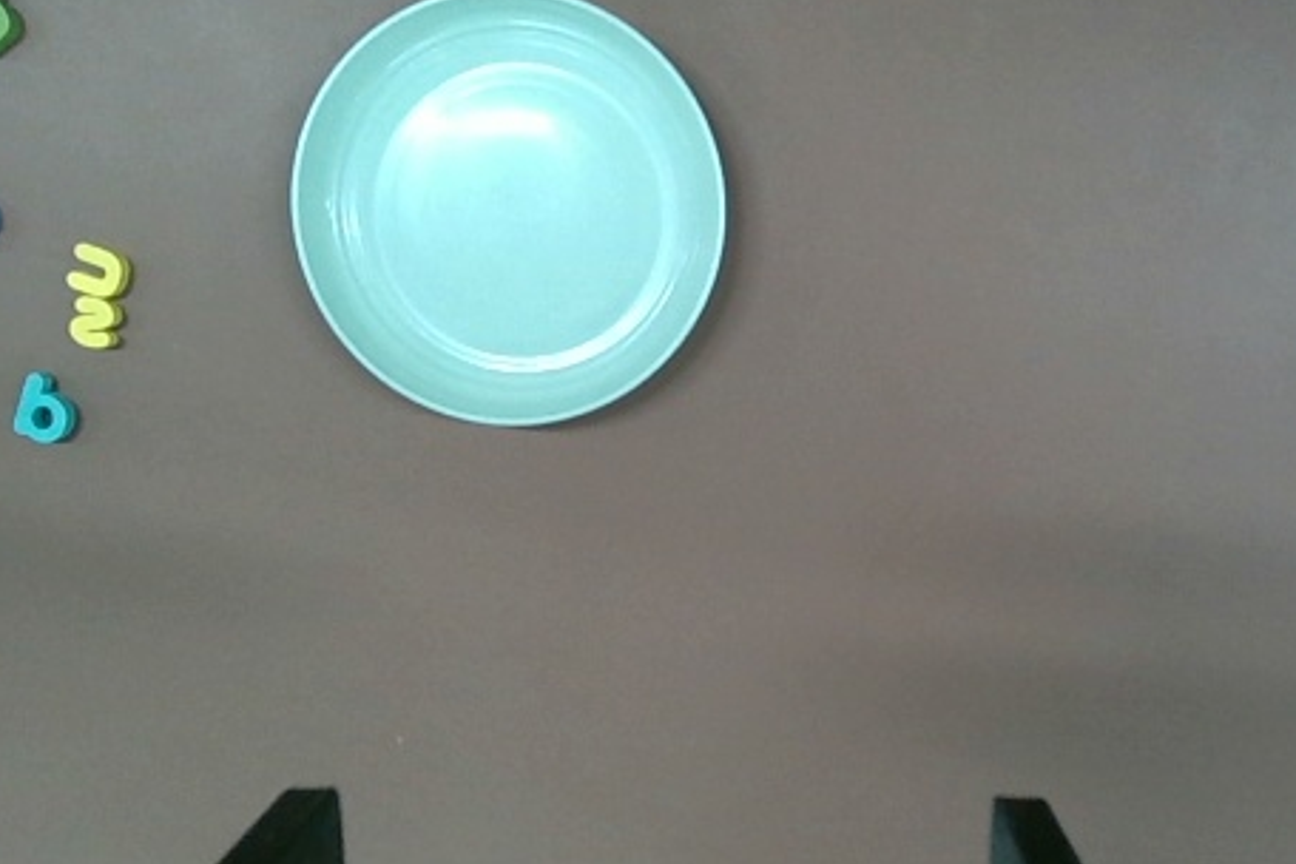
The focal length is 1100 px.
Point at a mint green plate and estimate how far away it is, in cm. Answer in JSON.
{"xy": [504, 166], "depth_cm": 52.0}
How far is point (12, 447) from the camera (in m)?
0.55
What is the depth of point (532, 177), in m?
0.52
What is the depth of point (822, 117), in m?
0.52
